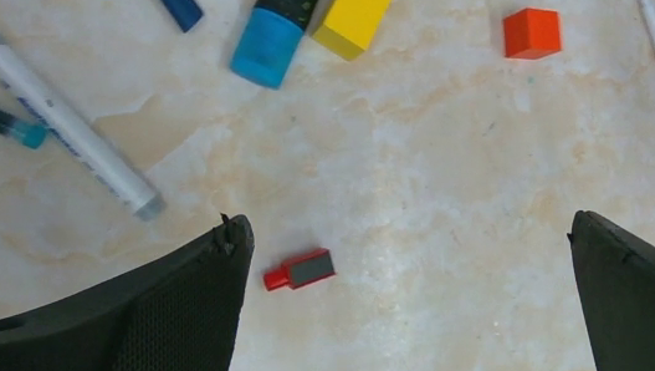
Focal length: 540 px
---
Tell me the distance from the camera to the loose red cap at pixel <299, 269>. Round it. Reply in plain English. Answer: The loose red cap at pixel <299, 269> has a depth from the camera of 0.27 m.
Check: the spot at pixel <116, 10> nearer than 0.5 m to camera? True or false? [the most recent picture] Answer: True
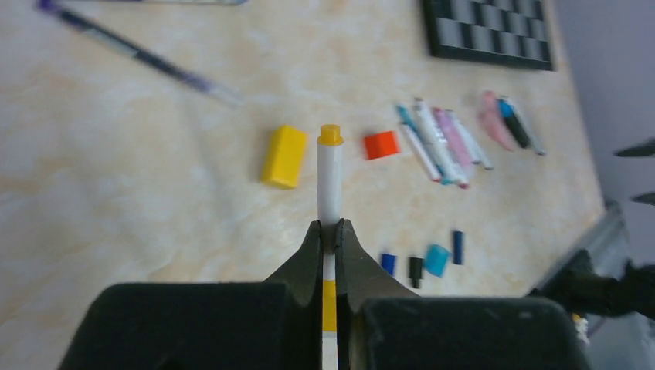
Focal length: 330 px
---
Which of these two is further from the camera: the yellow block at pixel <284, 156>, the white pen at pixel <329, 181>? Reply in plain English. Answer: Checking the yellow block at pixel <284, 156> against the white pen at pixel <329, 181>, the farther from the camera turns out to be the yellow block.
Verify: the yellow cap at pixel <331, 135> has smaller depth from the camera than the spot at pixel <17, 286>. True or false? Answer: True
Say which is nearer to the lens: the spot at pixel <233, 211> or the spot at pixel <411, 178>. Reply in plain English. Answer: Out of the spot at pixel <233, 211> and the spot at pixel <411, 178>, closest to the camera is the spot at pixel <233, 211>.
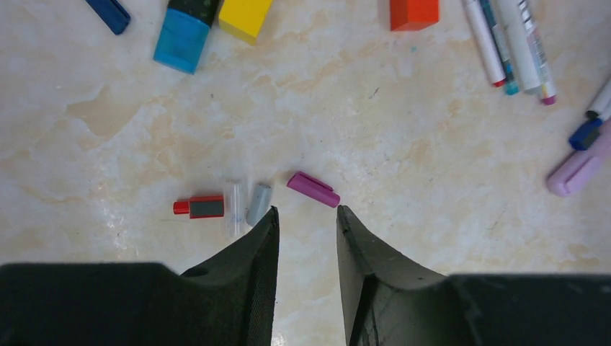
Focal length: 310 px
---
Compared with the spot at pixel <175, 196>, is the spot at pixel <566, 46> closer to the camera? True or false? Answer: False
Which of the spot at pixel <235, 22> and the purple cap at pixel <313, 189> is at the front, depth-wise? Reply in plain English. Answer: Of the spot at pixel <235, 22> and the purple cap at pixel <313, 189>, nearest the camera position is the spot at pixel <235, 22>.
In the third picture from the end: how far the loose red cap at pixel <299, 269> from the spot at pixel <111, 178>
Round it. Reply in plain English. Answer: The actual distance between the loose red cap at pixel <299, 269> and the spot at pixel <111, 178> is close to 0.09 m.
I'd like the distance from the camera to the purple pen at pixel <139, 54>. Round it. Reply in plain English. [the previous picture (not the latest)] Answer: The distance from the camera to the purple pen at pixel <139, 54> comes out to 0.25 m.
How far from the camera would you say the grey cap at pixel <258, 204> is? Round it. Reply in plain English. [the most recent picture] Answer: The distance from the camera to the grey cap at pixel <258, 204> comes out to 0.22 m.
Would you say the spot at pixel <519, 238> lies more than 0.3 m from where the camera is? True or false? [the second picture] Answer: True
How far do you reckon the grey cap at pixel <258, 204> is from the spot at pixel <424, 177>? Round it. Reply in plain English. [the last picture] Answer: The estimated distance from the spot at pixel <424, 177> to the grey cap at pixel <258, 204> is 0.14 m.
